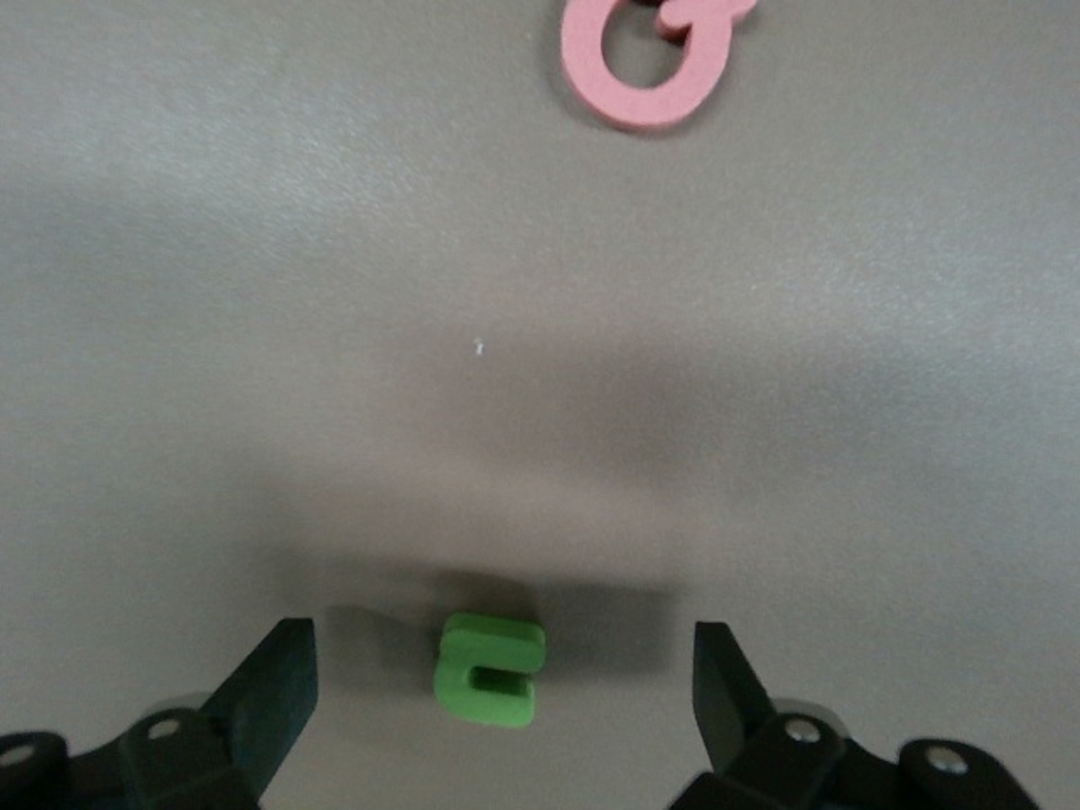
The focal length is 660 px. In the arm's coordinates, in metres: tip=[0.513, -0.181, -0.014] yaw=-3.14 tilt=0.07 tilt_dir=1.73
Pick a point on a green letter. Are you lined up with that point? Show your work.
Green letter: at (491, 667)
Where the gripper would land: (504, 659)
Gap right in the picture ≈ -0.002 m
Gap up in the picture ≈ 0.006 m
Picture right, in the arm's axes = (cos(yaw), sin(yaw)) = (cos(-3.14), sin(-3.14)) = (-1.000, -0.002)
Picture up, in the arm's axes = (-sin(yaw), cos(yaw)) = (0.002, -1.000)
Move = gap right × picture right + gap up × picture up = -0.002 × (-1.000, -0.002) + 0.006 × (0.002, -1.000) = (0.002, -0.006) m
Goal = tip + move = (0.513, -0.181) + (0.002, -0.006) = (0.515, -0.187) m
Distance to move = √(0.002² + (-0.006)²) = 0.006 m
Lined up (within 0.02 m)? 0.006 < 0.02, so yes
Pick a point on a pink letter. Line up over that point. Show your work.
Pink letter: at (650, 59)
Where the gripper would land: (504, 659)
Gap right in the picture ≈ 0.034 m
Gap up in the picture ≈ 0.138 m
Picture right, in the arm's axes = (cos(yaw), sin(yaw)) = (cos(-3.14), sin(-3.14)) = (-1.000, -0.002)
Picture up, in the arm's axes = (-sin(yaw), cos(yaw)) = (0.002, -1.000)
Move = gap right × picture right + gap up × picture up = 0.034 × (-1.000, -0.002) + 0.138 × (0.002, -1.000) = (-0.034, -0.138) m
Goal = tip + move = (0.513, -0.181) + (-0.034, -0.138) = (0.479, -0.319) m
Distance to move = √((-0.034)² + (-0.138)²) = 0.142 m
Lined up already (within 0.02 m)? 0.142 ≥ 0.02, so no
